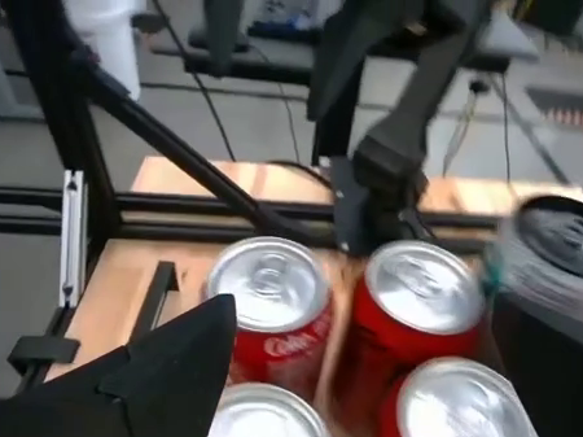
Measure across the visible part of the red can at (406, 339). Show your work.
Real size ≈ 5.6 cm
Opposite edges: (350, 326), (470, 354)
Size in the image = √((470 - 350)² + (354 - 326)²) = 123 px
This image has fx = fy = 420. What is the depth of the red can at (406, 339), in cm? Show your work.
Depth = focal length × real size / size in the image = 420 × 5.6 / 123 = 19.1 cm
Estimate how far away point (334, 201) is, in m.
0.623
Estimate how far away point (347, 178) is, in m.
0.663
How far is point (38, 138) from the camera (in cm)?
196.9
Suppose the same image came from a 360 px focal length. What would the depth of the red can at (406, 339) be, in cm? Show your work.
Depth = focal length × real size / size in the image = 360 × 5.6 / 123 = 16.4 cm
